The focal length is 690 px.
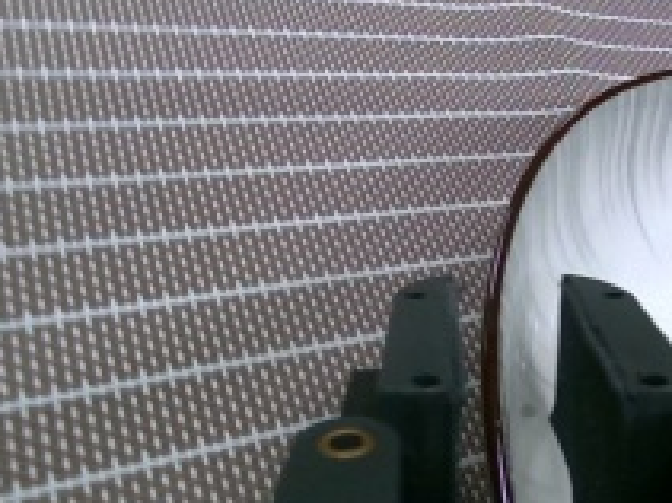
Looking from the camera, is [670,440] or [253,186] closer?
[670,440]

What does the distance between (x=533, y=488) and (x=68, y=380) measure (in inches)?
2.73

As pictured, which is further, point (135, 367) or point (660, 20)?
point (660, 20)

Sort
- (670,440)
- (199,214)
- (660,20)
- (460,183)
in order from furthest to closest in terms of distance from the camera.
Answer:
1. (660,20)
2. (460,183)
3. (199,214)
4. (670,440)

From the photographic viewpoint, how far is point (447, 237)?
0.14 metres

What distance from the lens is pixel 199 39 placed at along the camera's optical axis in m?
0.15

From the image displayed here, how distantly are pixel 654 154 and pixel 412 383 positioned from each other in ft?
0.29

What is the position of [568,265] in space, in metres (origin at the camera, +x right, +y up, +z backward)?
(0.038, -0.002, -0.109)

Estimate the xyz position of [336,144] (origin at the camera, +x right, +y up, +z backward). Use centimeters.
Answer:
(0.1, 2.2, -14.8)

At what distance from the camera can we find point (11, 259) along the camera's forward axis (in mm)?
118

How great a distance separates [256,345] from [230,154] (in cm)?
4.1

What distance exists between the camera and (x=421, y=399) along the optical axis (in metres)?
0.07

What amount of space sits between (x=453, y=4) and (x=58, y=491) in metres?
0.15

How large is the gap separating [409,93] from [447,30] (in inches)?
1.17

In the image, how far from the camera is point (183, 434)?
107 mm

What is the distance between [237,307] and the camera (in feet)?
0.40

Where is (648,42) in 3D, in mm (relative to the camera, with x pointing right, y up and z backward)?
(97, 65, -205)

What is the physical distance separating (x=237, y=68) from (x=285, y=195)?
0.03 m

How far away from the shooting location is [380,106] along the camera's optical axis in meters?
0.16

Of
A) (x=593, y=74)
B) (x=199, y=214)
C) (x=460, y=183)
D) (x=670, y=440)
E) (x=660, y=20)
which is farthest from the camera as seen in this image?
(x=660, y=20)

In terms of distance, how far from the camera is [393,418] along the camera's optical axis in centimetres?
7.1

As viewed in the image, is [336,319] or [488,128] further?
[488,128]

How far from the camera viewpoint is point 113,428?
106mm
